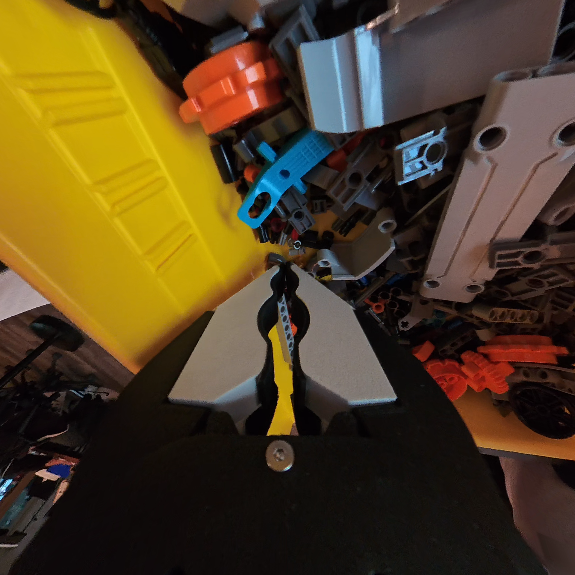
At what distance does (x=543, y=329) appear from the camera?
14.0 cm

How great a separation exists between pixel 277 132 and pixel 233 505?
4.37 inches

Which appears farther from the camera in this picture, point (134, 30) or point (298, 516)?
point (134, 30)

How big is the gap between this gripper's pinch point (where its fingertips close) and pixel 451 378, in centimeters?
14.3

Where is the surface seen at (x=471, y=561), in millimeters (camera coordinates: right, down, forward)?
(29, 43, 38)

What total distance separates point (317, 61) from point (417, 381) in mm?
91

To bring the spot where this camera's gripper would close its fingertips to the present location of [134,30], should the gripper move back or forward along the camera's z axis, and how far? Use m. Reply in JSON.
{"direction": "back", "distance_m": 0.082}

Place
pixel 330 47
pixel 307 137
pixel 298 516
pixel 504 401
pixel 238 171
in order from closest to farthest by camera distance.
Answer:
pixel 298 516, pixel 330 47, pixel 307 137, pixel 238 171, pixel 504 401

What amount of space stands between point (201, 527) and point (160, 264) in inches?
2.98

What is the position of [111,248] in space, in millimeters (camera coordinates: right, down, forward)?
(-53, -12, 73)

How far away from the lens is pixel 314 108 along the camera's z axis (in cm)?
6.7

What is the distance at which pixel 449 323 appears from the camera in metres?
0.163

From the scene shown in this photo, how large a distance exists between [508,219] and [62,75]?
0.134 m

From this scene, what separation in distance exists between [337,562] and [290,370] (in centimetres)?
16.4

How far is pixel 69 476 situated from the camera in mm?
2322

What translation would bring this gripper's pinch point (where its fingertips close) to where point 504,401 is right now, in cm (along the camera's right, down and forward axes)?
(15.0, 9.3, 1.4)

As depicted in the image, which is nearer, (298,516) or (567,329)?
(298,516)

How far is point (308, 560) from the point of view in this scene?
3.8cm

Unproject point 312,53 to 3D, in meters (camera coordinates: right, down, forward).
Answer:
(0.006, -0.060, 0.062)

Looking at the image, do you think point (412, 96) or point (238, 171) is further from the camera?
point (238, 171)

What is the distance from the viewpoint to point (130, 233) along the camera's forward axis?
78 millimetres

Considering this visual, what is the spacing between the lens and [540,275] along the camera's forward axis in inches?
3.88

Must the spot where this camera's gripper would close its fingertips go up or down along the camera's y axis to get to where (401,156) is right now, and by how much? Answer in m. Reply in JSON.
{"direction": "up", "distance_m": 0.024}

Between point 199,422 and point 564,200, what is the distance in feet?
0.400

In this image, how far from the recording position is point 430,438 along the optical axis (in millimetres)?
56

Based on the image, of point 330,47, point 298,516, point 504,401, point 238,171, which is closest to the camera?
point 298,516

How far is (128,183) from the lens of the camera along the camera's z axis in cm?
7.7
